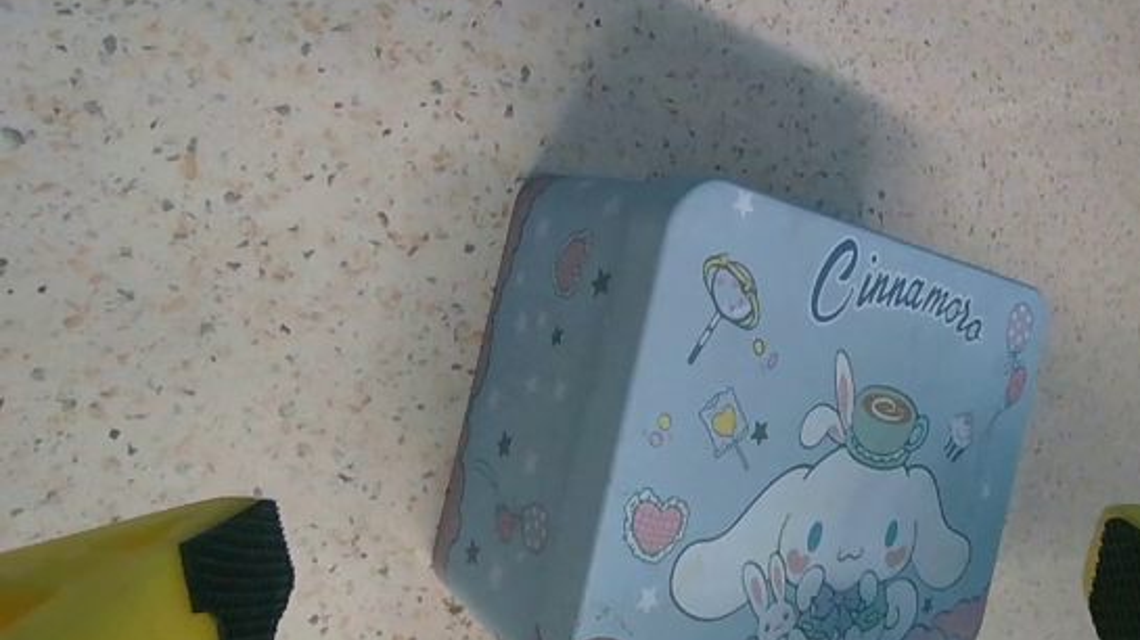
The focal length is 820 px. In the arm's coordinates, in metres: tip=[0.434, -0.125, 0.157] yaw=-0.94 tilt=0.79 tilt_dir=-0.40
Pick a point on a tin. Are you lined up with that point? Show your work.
Tin: at (754, 454)
Going straight down, the gripper lands at: (307, 337)
Gap right in the picture ≈ 0.081 m
Gap up in the picture ≈ -0.028 m
Picture right, in the arm's axes = (cos(yaw), sin(yaw)) = (cos(-0.94), sin(-0.94)) = (0.590, -0.808)
Picture up, in the arm's axes = (-sin(yaw), cos(yaw)) = (0.808, 0.590)
Move = gap right · picture right + gap up · picture up = 0.081 · (0.590, -0.808) + (-0.028) · (0.808, 0.590) = (0.025, -0.082) m
Goal = tip + move = (0.434, -0.125) + (0.025, -0.082) = (0.459, -0.207) m
Length of the move = √(0.025² + (-0.082)²) = 0.086 m
Lined up (within 0.02 m)? 0.086 ≥ 0.02, so no
